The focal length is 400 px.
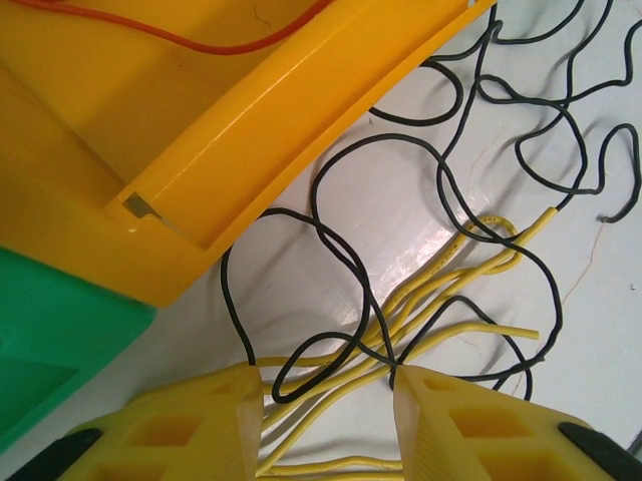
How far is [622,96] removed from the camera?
155 mm

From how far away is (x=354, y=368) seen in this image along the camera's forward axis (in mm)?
128

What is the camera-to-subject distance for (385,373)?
13.1 cm

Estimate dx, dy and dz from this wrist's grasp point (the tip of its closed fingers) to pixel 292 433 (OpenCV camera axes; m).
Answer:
(-0.011, 0.026, 0.030)

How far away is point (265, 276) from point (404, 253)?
0.155 ft

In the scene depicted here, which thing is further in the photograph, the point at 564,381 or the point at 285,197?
the point at 564,381

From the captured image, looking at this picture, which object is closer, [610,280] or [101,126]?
[101,126]

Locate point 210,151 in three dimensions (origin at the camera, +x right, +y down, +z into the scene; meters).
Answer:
(-0.020, -0.016, 0.070)

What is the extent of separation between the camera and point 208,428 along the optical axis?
0.064 m

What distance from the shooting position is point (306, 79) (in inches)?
2.99

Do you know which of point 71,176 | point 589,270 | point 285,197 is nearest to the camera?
point 71,176

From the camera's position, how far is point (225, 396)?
0.247ft

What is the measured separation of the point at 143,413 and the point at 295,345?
0.060 meters

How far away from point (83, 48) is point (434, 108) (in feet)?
0.341

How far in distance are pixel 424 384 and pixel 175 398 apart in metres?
0.049

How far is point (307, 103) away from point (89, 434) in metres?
0.070

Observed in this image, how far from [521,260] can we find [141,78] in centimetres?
13.9

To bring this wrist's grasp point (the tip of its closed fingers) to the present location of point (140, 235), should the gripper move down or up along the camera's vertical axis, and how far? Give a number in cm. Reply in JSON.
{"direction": "up", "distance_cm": 3.6}

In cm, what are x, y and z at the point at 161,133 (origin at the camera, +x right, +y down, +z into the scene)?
(-4.2, -2.8, 10.4)

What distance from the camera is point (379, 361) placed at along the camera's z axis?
0.122m

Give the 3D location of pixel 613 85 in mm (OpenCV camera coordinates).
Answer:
(114, -60, 153)

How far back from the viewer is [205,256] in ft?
0.263

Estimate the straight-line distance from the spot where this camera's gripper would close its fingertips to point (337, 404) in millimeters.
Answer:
42

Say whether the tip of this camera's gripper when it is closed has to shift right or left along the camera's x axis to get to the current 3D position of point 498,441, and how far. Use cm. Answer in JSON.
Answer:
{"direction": "right", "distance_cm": 2.5}

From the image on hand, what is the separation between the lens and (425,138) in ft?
0.435

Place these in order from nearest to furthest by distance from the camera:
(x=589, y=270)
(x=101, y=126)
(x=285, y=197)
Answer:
(x=101, y=126) < (x=285, y=197) < (x=589, y=270)

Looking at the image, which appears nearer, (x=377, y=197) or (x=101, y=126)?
(x=101, y=126)
